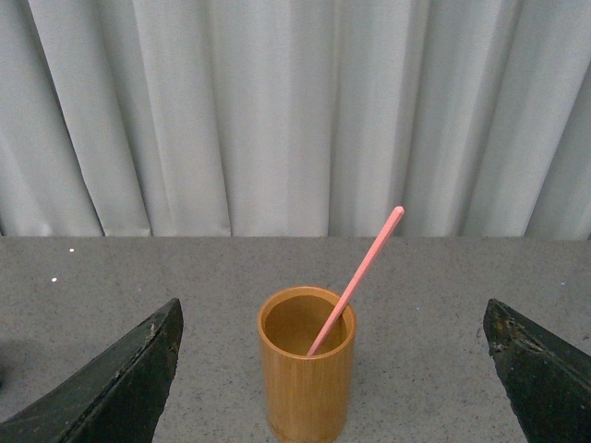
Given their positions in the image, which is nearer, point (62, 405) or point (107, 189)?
point (62, 405)

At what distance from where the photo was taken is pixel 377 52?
0.508 m

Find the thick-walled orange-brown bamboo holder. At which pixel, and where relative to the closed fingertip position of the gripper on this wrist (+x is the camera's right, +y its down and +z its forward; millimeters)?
(307,392), offset (1, 108, 187)

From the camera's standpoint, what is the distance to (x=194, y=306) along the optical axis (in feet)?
1.609

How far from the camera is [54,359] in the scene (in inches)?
16.54

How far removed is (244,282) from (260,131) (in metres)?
0.226

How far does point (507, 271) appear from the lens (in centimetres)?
55.3

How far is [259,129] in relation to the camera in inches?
21.75

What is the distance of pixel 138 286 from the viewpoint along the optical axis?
52.5 centimetres

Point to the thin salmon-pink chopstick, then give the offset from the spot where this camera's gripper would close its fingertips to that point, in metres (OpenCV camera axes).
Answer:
(363, 269), offset (0.047, 0.013, 0.200)

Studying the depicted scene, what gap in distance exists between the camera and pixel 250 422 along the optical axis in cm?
35.6

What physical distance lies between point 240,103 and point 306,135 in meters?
0.108

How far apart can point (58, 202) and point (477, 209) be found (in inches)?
28.65

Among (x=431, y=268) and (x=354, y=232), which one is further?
(x=354, y=232)

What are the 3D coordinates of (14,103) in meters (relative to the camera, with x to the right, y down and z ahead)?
(-0.398, -0.173, 0.515)

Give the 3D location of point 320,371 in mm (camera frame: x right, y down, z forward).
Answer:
(19, 110, 276)

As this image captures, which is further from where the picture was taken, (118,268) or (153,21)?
(118,268)

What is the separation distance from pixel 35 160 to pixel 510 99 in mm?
740

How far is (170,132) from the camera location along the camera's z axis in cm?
52.7
